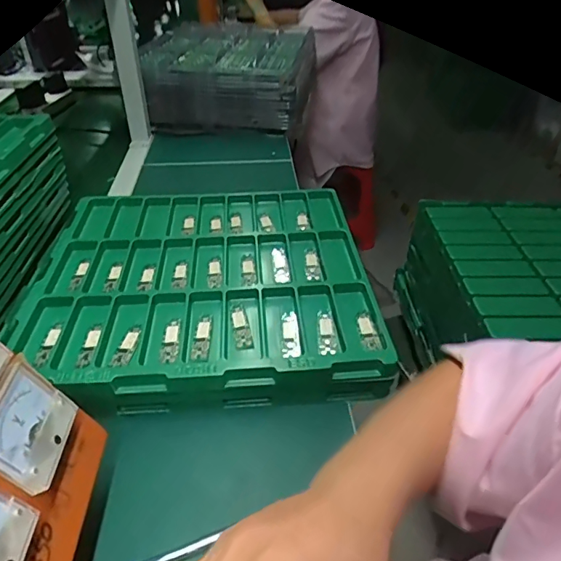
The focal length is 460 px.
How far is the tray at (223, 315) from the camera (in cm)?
59.0
